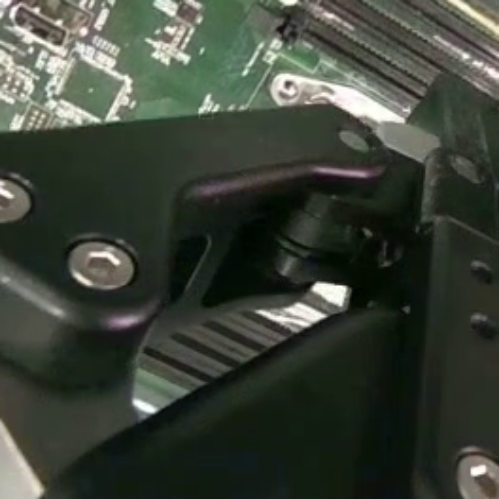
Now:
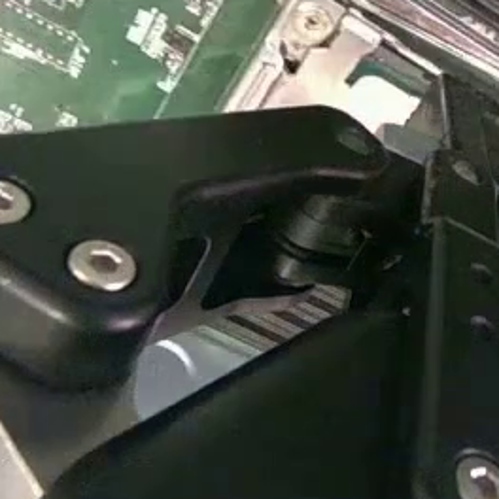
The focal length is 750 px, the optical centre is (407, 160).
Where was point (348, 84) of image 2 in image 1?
hidden
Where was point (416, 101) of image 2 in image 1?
hidden
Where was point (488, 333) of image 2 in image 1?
on the gripper
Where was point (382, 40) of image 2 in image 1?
hidden
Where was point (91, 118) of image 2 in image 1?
hidden
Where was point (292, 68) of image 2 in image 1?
hidden
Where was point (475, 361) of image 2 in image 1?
on the gripper
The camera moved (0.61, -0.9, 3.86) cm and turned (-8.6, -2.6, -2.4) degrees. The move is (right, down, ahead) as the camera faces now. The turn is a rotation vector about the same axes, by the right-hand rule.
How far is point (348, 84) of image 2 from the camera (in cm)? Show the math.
Match in image 1: hidden, so can't triangulate
Depth by eye ~ 17.7 cm
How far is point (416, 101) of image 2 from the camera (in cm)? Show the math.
Match in image 1: hidden, so can't triangulate
Depth by eye ~ 17.7 cm
